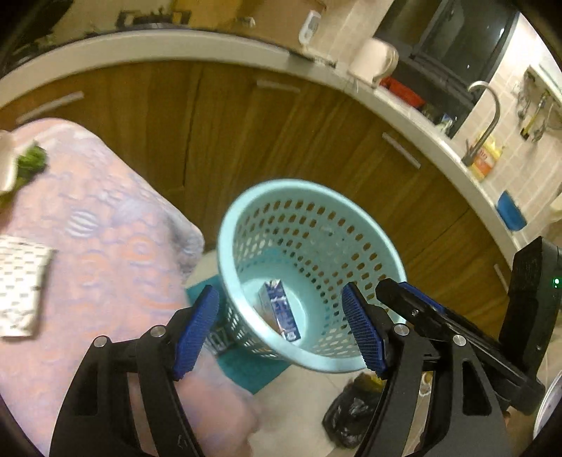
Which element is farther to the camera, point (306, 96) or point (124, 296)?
point (306, 96)

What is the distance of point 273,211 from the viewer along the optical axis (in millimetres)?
333

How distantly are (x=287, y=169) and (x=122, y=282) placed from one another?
0.730 metres

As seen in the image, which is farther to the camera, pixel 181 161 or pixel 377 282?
pixel 181 161

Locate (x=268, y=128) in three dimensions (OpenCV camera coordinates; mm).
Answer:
(-34, -288, 547)

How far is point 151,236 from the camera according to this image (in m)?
0.130

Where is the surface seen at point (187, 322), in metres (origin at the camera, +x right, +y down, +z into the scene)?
(-0.040, 0.038, 0.081)

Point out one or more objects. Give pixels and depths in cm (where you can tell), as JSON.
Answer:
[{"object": "white counter", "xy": [403, 112], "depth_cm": 46.1}, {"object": "pink tablecloth", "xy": [105, 218], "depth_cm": 11.7}, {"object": "light blue perforated bin", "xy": [316, 225], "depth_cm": 37.8}, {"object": "teal mat", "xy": [245, 366], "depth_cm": 35.7}, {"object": "black bag", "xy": [351, 414]}, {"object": "sink tap", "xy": [497, 109]}]

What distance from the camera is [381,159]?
0.558m

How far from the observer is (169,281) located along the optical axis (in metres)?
0.123

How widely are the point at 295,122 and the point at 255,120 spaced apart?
0.485ft

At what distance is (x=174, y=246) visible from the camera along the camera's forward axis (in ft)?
0.514

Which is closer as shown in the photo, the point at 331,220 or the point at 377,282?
the point at 377,282

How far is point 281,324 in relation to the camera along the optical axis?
0.350 m

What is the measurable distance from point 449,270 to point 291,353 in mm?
581

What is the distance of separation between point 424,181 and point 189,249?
22.65 inches

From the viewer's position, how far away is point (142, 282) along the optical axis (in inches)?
4.28

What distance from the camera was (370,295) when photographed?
32.7 centimetres
